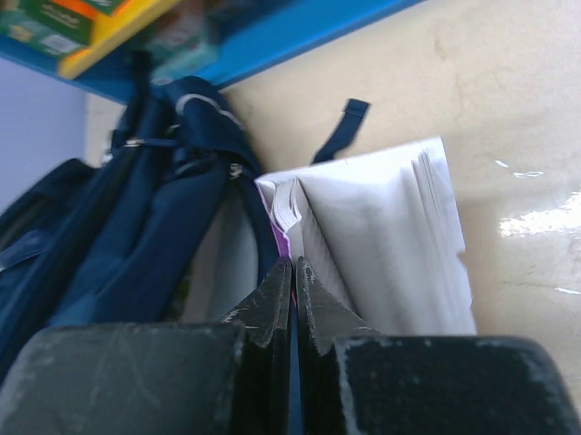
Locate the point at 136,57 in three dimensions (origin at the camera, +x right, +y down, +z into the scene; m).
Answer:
(-0.217, -0.223, 0.476)

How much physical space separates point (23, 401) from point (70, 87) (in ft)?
2.88

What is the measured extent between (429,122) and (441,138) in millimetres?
18

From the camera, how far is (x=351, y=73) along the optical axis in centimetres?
35.4

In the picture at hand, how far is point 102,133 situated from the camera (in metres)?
0.66

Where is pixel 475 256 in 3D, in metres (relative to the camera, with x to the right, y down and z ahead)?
(0.136, 0.026, 0.273)

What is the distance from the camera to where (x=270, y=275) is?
11.9 centimetres

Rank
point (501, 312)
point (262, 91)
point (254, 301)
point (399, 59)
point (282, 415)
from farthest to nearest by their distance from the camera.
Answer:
1. point (262, 91)
2. point (399, 59)
3. point (501, 312)
4. point (254, 301)
5. point (282, 415)

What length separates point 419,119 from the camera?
309mm

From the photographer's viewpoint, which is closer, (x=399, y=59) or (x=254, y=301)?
(x=254, y=301)

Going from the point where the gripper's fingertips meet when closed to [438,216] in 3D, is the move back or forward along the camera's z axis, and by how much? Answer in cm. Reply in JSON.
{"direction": "forward", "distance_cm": 3.2}

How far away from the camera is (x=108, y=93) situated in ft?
1.59

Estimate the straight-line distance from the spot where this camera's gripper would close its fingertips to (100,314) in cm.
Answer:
12.2

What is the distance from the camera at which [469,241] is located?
276 mm

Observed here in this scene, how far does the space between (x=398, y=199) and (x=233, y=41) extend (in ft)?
1.19

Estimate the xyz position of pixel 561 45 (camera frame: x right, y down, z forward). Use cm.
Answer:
(18.9, -12.7, 25.3)

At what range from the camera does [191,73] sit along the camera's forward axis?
48.1 cm

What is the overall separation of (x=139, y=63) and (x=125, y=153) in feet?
0.89

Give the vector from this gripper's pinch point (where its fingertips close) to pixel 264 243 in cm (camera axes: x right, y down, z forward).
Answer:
(-2.7, 0.0, 16.1)

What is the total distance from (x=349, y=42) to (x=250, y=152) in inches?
5.94

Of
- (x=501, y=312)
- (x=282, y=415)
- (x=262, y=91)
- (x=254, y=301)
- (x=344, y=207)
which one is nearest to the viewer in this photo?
(x=282, y=415)

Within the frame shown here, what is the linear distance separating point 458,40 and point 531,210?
15.4cm

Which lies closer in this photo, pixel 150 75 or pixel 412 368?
pixel 412 368

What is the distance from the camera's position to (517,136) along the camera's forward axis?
0.26m

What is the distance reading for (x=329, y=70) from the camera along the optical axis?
37.0 cm

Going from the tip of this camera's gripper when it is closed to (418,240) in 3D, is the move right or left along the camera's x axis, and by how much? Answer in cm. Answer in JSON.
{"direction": "right", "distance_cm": 6.6}

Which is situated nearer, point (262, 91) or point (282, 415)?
point (282, 415)
